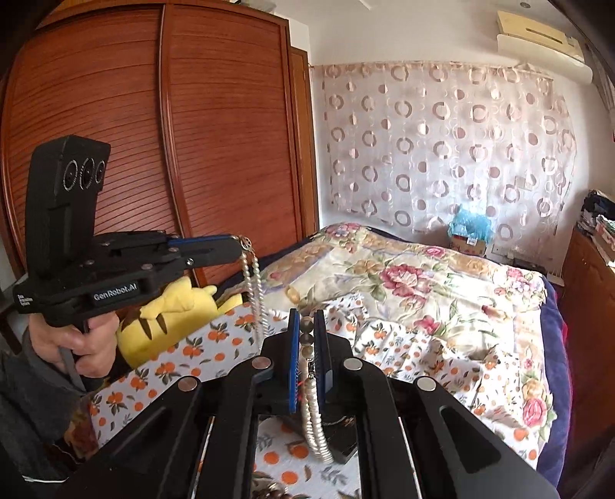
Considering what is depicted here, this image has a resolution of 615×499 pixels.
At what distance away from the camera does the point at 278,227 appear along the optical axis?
51.99 inches

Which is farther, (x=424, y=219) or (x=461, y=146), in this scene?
(x=424, y=219)

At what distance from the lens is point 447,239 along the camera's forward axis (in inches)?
69.55

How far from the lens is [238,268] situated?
114.5 cm

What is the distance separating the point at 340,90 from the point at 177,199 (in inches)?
71.13

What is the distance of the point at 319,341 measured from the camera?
95 mm

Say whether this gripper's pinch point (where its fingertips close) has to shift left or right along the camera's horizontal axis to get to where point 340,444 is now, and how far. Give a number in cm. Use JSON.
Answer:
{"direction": "right", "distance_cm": 4.3}

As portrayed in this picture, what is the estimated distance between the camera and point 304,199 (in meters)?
1.422

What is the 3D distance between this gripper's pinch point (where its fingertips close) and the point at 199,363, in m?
0.367

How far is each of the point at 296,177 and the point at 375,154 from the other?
0.966m

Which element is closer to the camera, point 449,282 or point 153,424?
point 153,424

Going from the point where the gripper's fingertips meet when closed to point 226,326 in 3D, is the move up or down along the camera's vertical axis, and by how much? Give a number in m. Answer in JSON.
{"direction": "down", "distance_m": 0.109}

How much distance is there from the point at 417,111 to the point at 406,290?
147.2 centimetres

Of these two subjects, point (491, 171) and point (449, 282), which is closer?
point (449, 282)

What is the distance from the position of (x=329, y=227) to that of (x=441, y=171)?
1061mm

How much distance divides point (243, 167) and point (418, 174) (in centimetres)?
142.4

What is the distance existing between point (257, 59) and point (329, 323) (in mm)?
1259

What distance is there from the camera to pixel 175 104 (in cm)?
66.2

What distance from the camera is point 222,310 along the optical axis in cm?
78.4

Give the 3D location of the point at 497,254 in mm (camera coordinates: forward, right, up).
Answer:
(1487, 1575, 35)

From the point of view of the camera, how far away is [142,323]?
1.920 ft

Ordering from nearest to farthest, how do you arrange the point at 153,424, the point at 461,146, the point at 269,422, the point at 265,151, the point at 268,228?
the point at 153,424 → the point at 269,422 → the point at 265,151 → the point at 268,228 → the point at 461,146

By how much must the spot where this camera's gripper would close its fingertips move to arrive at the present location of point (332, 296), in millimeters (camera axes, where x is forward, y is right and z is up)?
(851, 109, -119)

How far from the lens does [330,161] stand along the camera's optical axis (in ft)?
7.096

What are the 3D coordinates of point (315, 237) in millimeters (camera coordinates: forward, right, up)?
(1431, 57, 128)

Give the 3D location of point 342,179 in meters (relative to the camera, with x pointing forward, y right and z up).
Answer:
(2.178, 0.350, 0.763)

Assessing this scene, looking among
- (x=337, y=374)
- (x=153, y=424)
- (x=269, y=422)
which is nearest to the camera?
(x=153, y=424)
